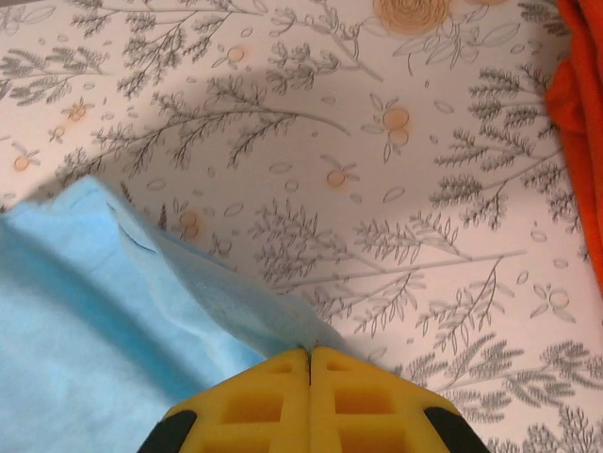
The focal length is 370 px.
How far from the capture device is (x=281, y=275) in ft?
0.593

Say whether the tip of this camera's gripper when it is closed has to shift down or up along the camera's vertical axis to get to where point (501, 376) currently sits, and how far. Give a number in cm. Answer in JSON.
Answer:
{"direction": "down", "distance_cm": 3.2}

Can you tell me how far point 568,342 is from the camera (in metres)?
0.162

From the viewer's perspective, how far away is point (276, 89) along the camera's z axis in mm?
195

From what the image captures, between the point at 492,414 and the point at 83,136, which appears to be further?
the point at 83,136

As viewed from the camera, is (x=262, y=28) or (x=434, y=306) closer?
(x=434, y=306)

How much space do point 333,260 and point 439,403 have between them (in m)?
0.116

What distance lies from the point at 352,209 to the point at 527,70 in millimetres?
111

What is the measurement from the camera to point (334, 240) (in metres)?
0.180

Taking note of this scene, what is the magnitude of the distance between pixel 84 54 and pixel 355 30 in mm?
156

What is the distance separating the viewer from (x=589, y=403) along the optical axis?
158 mm

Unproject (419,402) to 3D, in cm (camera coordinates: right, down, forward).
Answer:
(2.0, 3.1, 6.4)

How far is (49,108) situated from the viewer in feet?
0.685

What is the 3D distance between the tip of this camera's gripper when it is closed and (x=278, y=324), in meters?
0.014

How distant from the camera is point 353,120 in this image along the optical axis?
18.8cm

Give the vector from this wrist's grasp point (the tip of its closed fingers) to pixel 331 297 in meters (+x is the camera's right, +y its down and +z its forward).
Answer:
(0.012, -0.001, 0.083)

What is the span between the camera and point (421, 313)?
6.73 inches

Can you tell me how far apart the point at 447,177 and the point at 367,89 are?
0.061 meters

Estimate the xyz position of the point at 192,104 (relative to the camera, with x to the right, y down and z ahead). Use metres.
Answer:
(-0.061, -0.066, 0.199)

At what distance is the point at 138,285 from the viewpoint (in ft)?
0.595

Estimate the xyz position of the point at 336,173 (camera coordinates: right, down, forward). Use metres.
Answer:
(0.016, -0.027, 0.185)

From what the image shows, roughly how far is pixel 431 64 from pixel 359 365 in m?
0.165

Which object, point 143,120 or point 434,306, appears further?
point 143,120

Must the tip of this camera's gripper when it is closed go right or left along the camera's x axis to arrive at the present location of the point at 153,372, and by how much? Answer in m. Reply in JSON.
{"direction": "left", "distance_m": 0.072}

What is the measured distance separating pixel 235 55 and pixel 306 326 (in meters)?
0.161
